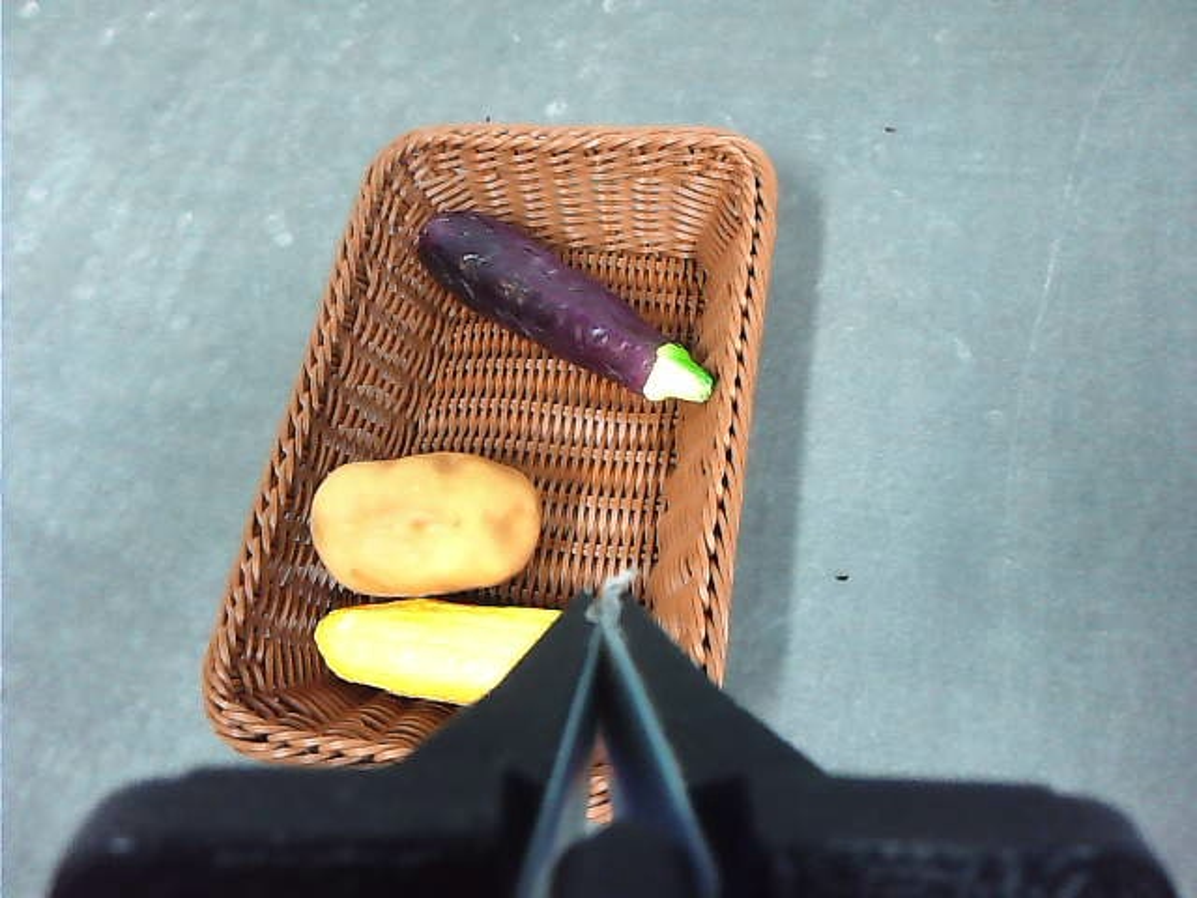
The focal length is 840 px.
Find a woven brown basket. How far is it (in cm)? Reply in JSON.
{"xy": [663, 210], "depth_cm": 40.7}
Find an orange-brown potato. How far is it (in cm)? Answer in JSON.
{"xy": [438, 522], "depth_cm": 31.9}
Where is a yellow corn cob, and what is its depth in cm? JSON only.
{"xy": [434, 650], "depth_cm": 32.0}
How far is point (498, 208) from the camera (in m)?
0.42
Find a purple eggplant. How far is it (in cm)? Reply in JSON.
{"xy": [483, 260], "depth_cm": 38.6}
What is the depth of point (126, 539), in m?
0.41
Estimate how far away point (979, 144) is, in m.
0.43
